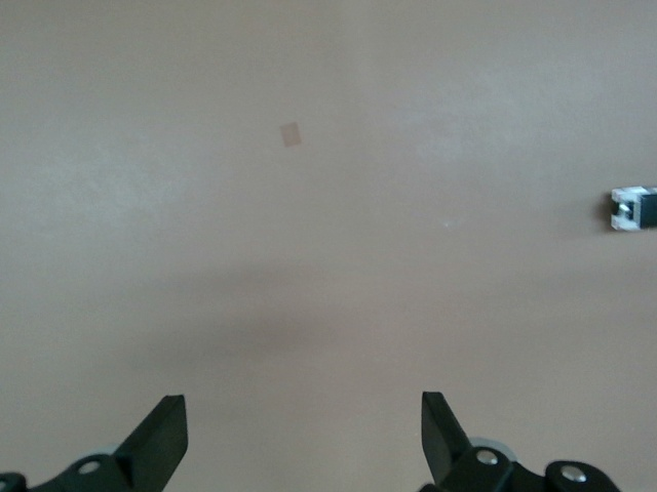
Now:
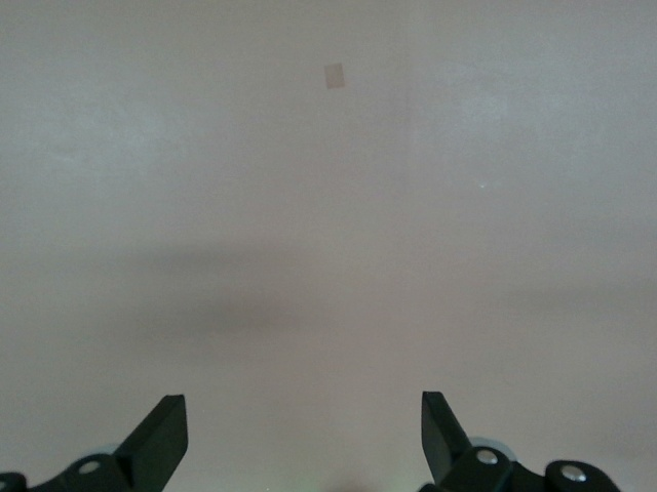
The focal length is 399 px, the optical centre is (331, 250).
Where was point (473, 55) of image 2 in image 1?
[422, 102]
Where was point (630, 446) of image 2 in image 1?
[636, 475]
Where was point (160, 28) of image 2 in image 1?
[125, 107]
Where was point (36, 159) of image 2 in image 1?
[21, 238]
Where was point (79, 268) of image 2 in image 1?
[68, 336]
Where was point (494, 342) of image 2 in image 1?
[478, 378]
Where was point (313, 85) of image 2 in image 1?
[272, 145]
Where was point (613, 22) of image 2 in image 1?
[552, 57]
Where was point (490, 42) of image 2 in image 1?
[436, 88]
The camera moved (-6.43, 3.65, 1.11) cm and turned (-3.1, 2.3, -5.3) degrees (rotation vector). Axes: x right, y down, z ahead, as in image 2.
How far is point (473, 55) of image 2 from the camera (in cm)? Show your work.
Match in image 1: (422, 102)
Lens distortion: small
With the camera's turn undone = (422, 102) rotated by (3.1, -2.3, 5.3) degrees = (421, 87)
Parallax in x = 421 - 473 = -52 px
Pixels from centre = 421 - 331 = 90 px
Depth = (focal length · move right - pixels from centre · move ahead) / parallax = (399 · (-6.43) - 90 · 1.11) / (-52) = (-2565.57 - 99.9) / (-52) = -2665.47 / (-52) = 51.3 cm
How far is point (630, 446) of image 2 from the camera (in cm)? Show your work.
Match in image 1: (636, 475)
Lens distortion: small
With the camera's turn undone = (636, 475) rotated by (3.1, -2.3, 5.3) degrees = (583, 466)
Parallax in x = 583 - 630 = -47 px
Pixels from centre = 583 - 331 = 252 px
Depth = (focal length · move right - pixels from centre · move ahead) / parallax = (399 · (-6.43) - 252 · 1.11) / (-47) = (-2565.57 - 279.72) / (-47) = -2845.29 / (-47) = 60.5 cm
